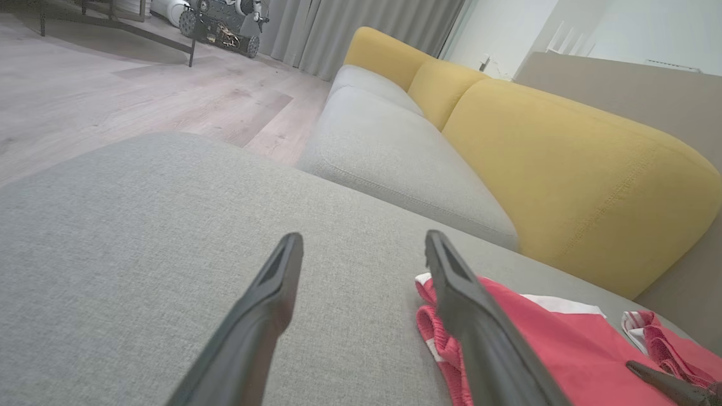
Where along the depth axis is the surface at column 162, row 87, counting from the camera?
It's roughly 150.8 cm from the lens.

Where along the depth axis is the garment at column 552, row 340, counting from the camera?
It's roughly 29.0 cm from the lens.

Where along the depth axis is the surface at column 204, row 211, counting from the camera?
It's roughly 30.3 cm from the lens.

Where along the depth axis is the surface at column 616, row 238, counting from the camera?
It's roughly 65.8 cm from the lens.

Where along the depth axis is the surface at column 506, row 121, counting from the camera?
It's roughly 109.4 cm from the lens.

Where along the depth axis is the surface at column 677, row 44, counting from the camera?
It's roughly 117.6 cm from the lens.

